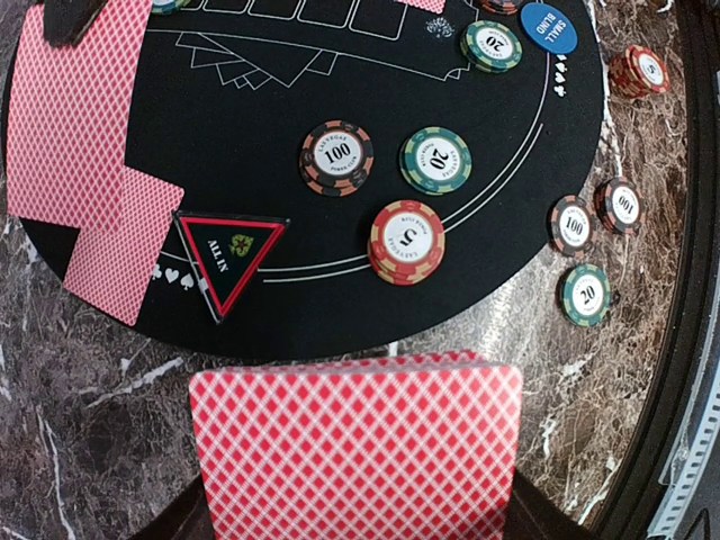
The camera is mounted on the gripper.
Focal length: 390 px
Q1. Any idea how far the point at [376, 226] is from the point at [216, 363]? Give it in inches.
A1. About 4.7 in.

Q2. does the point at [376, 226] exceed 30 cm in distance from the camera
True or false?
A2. False.

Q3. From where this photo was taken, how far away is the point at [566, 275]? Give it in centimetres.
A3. About 22.0 cm.

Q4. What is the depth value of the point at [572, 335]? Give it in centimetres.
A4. About 21.9 cm.

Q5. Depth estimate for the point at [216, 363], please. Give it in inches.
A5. About 8.3 in.

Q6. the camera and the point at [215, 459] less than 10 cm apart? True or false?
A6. True.

